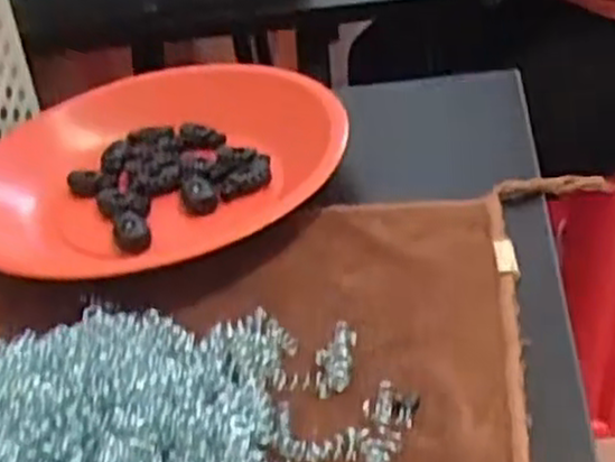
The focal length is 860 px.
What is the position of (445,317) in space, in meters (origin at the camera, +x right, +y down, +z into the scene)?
(0.053, 0.034, 0.334)

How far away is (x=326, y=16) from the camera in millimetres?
642

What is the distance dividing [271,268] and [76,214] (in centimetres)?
12.4

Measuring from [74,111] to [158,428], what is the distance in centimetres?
26.5

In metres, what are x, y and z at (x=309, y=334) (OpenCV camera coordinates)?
(0.001, 0.042, 0.345)

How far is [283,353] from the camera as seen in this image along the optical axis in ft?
1.099

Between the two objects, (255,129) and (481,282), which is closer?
(481,282)

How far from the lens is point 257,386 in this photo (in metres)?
0.315

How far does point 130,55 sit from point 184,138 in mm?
252

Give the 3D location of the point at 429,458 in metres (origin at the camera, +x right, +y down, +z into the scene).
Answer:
(0.041, 0.076, 0.287)

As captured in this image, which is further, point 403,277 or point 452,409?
point 403,277

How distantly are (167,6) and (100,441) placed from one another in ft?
1.481

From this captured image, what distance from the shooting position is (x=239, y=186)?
426 millimetres

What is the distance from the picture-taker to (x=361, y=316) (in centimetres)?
34.9

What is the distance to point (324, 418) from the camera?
30.8 cm

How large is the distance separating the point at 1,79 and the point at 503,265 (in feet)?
1.007

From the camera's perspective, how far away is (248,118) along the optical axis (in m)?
0.483

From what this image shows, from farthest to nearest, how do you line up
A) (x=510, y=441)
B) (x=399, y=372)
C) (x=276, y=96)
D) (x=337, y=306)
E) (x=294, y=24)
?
(x=294, y=24) > (x=276, y=96) > (x=337, y=306) > (x=399, y=372) > (x=510, y=441)

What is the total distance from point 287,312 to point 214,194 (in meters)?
0.093

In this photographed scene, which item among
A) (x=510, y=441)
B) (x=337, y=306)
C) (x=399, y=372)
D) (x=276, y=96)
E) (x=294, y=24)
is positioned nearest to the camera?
(x=510, y=441)

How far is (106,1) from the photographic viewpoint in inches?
26.44

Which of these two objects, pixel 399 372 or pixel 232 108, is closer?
pixel 399 372

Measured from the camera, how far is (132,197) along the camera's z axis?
0.432 metres
